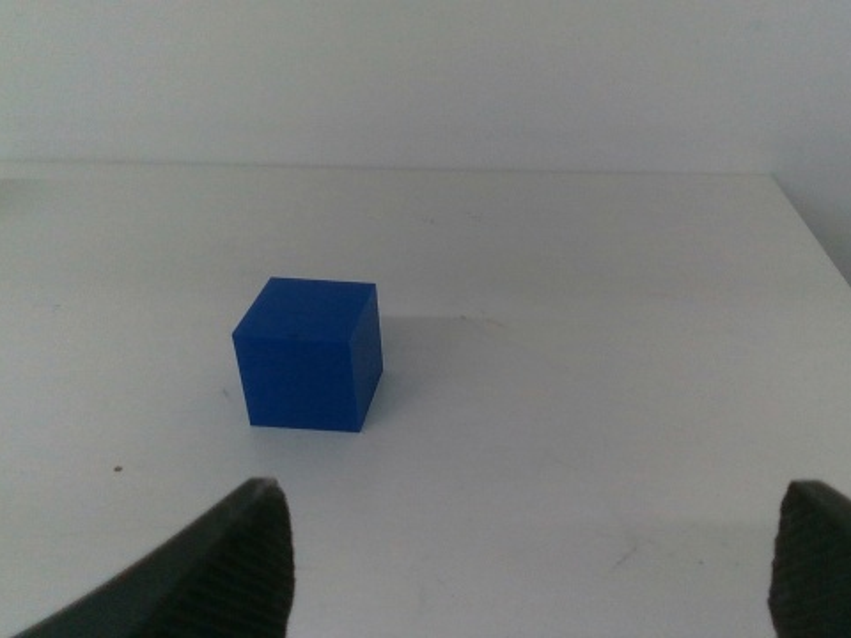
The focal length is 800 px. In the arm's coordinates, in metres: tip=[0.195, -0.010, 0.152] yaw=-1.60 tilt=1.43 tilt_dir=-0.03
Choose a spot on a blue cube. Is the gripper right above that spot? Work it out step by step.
Blue cube: at (307, 355)
Where the gripper would land: below the picture
Error right in the picture: about -0.084 m
Error up in the picture: about 0.201 m
Picture right, in the arm's axes = (cos(yaw), sin(yaw)) = (cos(-1.60), sin(-1.60)) = (-0.029, -1.000)
Picture up, in the arm's axes = (-sin(yaw), cos(yaw)) = (1.000, -0.029)
Move = error right * picture right + error up * picture up = -0.084 * (-0.029, -1.000) + 0.201 * (1.000, -0.029) = (0.203, 0.078) m
New position = tip + move = (0.195, -0.010) + (0.203, 0.078) = (0.398, 0.068) m
Length of the move = sqrt(0.203^2 + 0.078^2) = 0.217 m
Lined up (within 0.02 m)? 0.217 >= 0.02, so no
